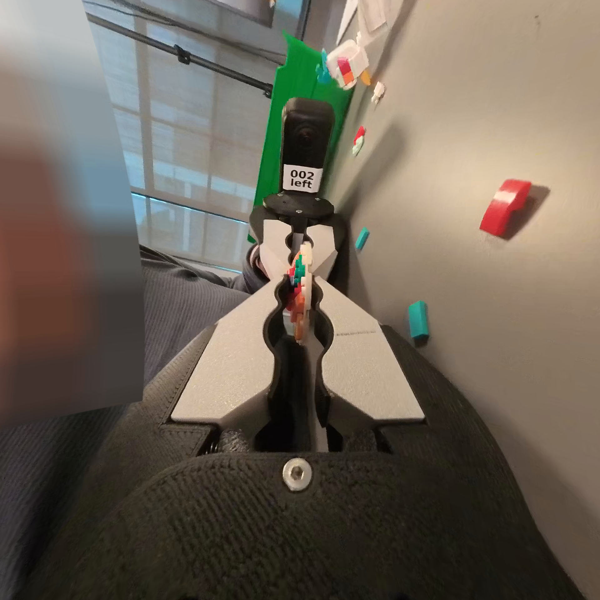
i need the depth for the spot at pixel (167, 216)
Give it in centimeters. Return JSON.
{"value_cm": 307}

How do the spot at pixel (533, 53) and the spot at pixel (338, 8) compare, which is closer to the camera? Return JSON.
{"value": "spot at pixel (533, 53)"}

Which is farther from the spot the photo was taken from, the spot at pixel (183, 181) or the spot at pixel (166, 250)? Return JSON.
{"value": "spot at pixel (166, 250)"}

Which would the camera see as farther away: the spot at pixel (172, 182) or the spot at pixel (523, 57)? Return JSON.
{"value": "spot at pixel (172, 182)"}

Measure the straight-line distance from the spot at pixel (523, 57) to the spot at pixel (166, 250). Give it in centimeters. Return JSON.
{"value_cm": 376}

